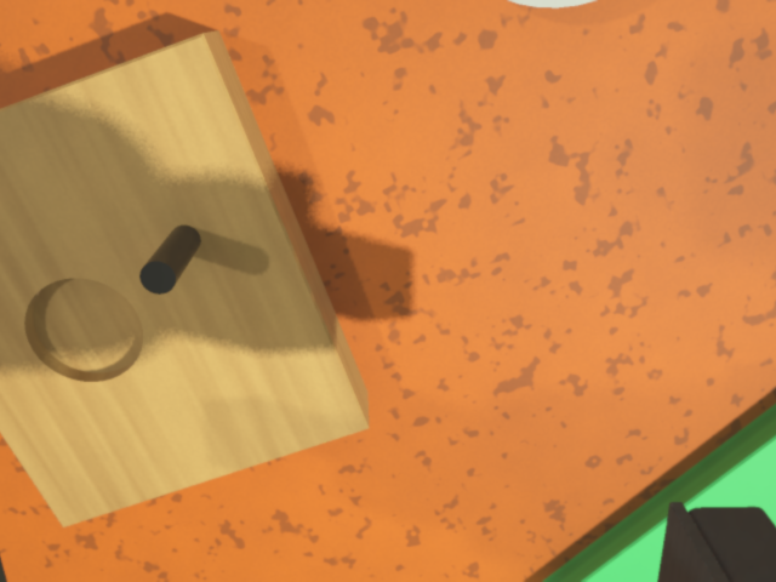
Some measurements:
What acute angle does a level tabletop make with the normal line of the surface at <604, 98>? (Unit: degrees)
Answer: 90°.
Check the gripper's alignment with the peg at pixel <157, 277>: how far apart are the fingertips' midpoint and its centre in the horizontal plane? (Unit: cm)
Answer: 4.2 centimetres.
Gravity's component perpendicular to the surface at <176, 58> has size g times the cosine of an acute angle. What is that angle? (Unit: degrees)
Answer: 0°.
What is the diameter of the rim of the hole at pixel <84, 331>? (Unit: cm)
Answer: 2.3 centimetres.
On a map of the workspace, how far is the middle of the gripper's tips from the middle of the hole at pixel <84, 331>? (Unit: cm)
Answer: 5.2 centimetres.
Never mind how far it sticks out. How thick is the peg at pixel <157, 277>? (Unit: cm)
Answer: 0.6 centimetres.
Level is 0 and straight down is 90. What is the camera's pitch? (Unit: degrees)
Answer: 68°.
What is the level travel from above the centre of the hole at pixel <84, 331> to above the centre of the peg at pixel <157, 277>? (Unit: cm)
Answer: 3.0 centimetres.
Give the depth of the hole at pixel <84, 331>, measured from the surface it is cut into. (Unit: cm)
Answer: 0.4 centimetres.
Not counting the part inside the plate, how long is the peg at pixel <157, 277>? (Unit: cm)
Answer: 2.1 centimetres.
